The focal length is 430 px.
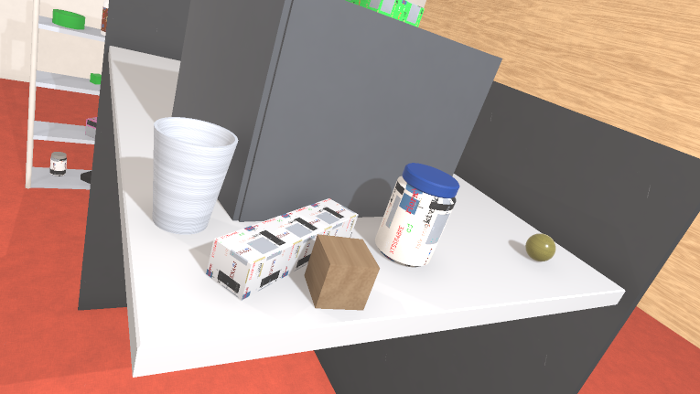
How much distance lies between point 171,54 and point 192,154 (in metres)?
0.894

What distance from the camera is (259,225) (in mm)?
418

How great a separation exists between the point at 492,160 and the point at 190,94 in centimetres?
62.1

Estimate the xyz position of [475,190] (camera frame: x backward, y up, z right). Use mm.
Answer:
(-904, 13, 266)

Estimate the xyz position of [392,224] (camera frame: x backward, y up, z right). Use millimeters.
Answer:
(-504, -32, 50)

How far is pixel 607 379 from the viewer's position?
6.288ft

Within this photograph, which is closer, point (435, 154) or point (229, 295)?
point (229, 295)

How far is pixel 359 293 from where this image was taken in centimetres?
40.1

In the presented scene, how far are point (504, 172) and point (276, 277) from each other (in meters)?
0.635

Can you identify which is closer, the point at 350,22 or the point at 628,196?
the point at 350,22

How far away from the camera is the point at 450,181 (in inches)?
19.64

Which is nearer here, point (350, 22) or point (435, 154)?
point (350, 22)

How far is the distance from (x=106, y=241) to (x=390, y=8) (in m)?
1.171

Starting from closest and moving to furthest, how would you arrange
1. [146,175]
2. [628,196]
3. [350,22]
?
[350,22], [146,175], [628,196]

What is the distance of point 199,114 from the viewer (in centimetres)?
57.5

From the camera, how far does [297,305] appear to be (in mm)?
389

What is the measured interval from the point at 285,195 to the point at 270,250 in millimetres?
133

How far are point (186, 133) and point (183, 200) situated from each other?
0.258ft

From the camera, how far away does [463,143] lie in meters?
0.653

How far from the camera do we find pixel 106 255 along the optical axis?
1335 mm

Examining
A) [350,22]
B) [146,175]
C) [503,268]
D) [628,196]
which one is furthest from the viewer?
[628,196]

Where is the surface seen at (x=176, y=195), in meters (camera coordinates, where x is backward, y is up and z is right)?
(-0.410, 0.002, -0.165)

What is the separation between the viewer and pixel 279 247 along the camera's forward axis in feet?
1.291
